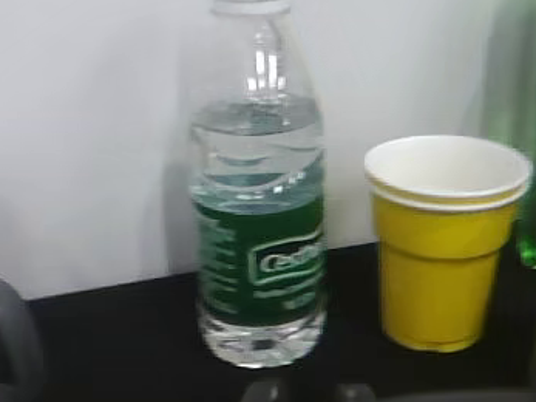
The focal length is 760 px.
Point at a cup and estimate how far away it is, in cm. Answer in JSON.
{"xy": [425, 274], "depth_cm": 32.9}
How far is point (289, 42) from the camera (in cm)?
30.7
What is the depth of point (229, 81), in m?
0.30
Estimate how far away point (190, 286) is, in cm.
39.7
